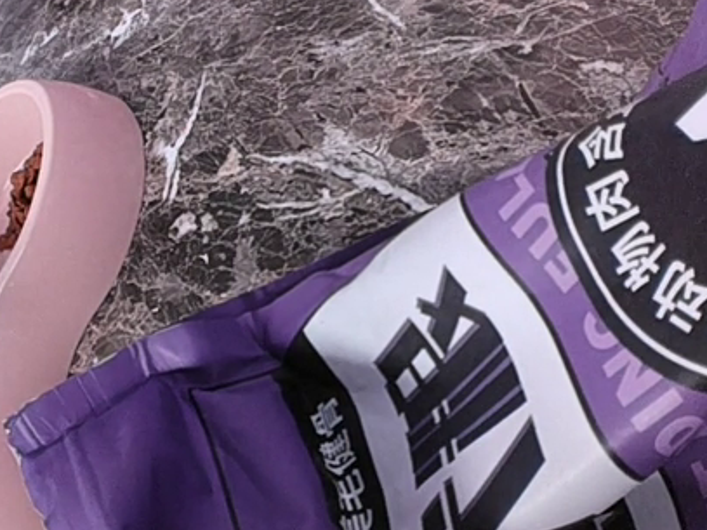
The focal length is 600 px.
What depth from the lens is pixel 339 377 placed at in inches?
4.34

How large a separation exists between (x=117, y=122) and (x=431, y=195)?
6.83 inches

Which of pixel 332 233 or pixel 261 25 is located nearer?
pixel 332 233

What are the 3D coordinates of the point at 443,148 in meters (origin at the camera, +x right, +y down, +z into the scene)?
(0.034, -0.044, 0.221)

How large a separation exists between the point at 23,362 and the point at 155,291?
0.079 metres

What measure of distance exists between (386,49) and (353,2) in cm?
3.5

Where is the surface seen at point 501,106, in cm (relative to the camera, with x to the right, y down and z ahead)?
(5.5, -6.0, 21.5)

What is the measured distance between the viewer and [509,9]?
223mm

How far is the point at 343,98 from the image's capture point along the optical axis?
24.7 cm

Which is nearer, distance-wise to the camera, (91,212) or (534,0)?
(534,0)

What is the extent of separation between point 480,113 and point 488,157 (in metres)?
0.019

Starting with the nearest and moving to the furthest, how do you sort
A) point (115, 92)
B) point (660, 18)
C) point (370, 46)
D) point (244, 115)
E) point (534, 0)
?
point (660, 18)
point (534, 0)
point (370, 46)
point (244, 115)
point (115, 92)

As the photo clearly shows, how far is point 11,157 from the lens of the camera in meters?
0.325

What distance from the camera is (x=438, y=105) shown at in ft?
0.742

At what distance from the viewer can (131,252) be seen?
11.05 inches

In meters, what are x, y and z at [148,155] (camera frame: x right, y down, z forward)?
(-0.105, -0.058, 0.292)

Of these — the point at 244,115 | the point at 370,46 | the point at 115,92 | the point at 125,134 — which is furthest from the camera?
the point at 115,92

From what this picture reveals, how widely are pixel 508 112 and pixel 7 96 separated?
0.264 meters

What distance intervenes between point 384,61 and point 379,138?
0.036 meters

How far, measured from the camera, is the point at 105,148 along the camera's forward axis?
0.901 feet

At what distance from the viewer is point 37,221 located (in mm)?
246

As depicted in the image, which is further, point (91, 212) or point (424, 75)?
point (91, 212)

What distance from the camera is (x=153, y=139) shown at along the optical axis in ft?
0.960
